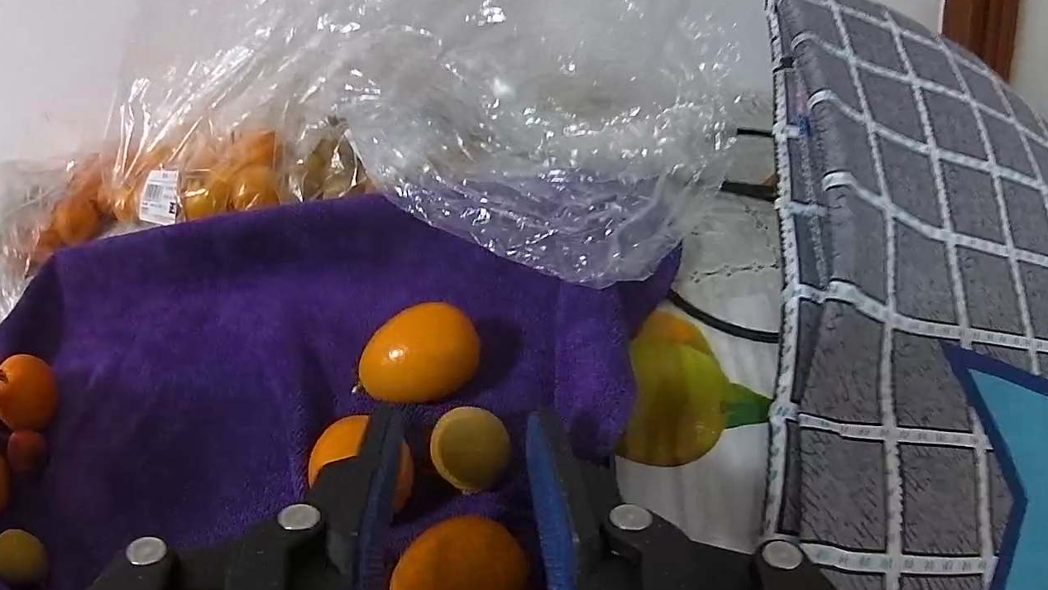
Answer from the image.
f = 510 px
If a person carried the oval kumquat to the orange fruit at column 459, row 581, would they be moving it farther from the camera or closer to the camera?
closer
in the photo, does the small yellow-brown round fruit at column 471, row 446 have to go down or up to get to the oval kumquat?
up
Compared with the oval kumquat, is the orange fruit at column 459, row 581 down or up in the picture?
down
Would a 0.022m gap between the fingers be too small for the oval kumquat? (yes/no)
yes
